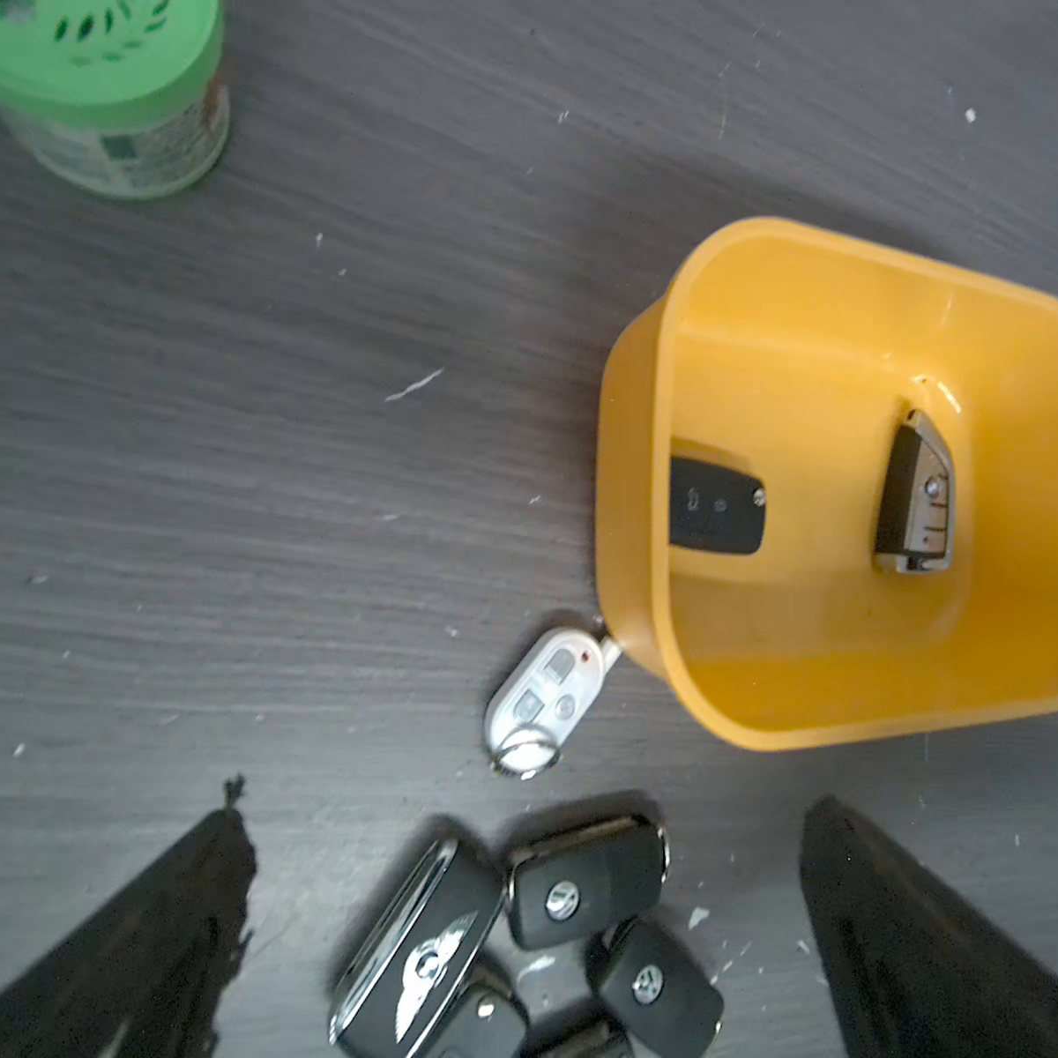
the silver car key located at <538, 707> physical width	3 centimeters
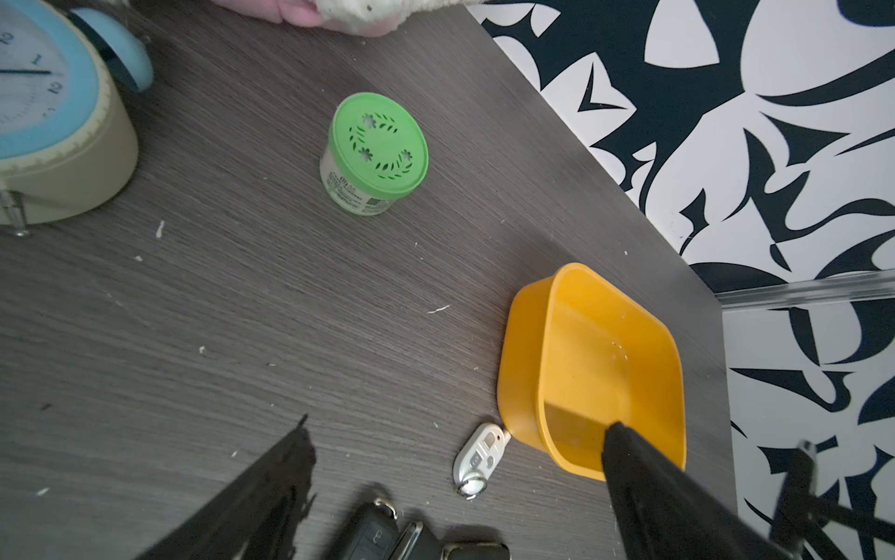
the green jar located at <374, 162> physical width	7 centimeters
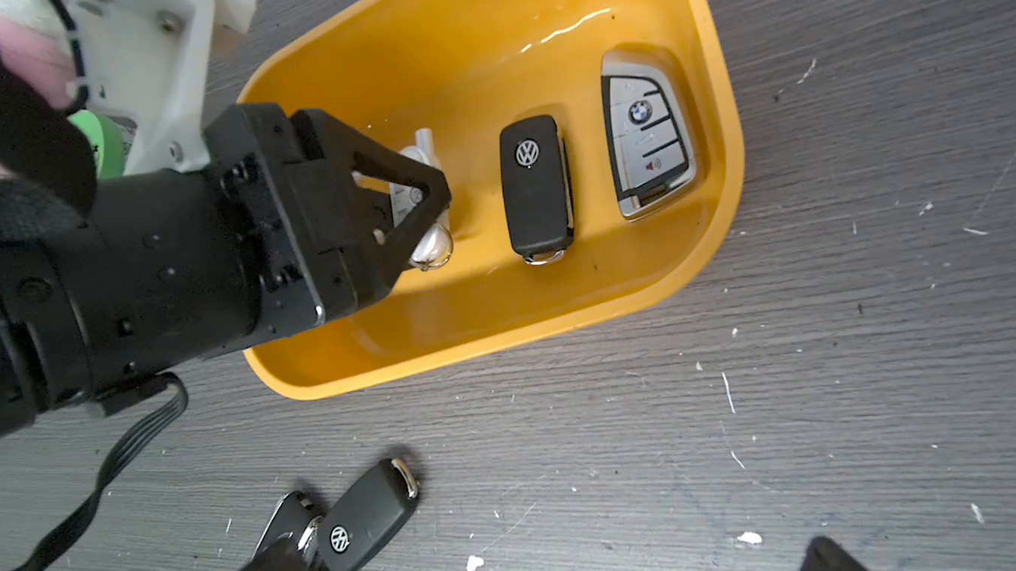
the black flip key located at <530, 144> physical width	3 centimeters
